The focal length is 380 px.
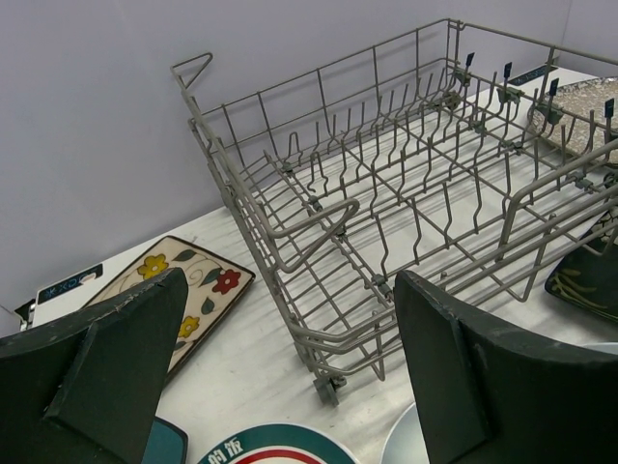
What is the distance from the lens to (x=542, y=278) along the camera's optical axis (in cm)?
44.1

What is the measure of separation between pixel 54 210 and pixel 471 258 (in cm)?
60.0

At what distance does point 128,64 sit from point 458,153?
0.50m

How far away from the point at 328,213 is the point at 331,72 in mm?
474

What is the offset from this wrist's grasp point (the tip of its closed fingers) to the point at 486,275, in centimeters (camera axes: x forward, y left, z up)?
(16.0, -15.7, -1.6)

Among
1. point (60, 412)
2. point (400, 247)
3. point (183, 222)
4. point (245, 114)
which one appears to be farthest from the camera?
point (183, 222)

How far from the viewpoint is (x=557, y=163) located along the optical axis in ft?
1.87

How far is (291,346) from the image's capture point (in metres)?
0.45

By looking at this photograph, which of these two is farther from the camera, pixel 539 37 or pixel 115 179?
pixel 539 37

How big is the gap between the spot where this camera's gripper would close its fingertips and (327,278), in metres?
0.36

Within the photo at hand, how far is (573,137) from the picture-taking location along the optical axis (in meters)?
0.60

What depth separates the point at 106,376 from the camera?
3.59 inches

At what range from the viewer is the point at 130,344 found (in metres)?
0.10

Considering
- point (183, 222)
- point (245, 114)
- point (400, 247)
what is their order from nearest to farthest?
point (400, 247)
point (245, 114)
point (183, 222)

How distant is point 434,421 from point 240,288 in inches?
16.96

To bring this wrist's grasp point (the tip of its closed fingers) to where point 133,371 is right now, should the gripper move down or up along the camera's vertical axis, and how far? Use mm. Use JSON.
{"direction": "down", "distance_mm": 21}

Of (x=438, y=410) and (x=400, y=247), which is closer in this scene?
(x=438, y=410)

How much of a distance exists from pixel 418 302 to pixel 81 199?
60.4 centimetres

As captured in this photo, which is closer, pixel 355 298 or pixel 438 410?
pixel 438 410

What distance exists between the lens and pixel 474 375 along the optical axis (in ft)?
0.26

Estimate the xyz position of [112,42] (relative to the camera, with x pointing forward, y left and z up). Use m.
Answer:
(0.492, 0.248, 0.254)

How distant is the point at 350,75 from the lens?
0.66 m

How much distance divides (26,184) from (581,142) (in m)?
0.84

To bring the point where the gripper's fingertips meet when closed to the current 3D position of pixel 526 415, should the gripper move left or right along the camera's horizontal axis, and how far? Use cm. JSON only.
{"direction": "right", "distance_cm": 4.2}

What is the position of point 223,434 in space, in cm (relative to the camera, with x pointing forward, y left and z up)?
(39.5, 8.2, -20.9)

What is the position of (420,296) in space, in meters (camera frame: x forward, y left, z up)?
(0.115, -0.036, -0.018)

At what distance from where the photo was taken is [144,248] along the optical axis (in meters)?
0.65
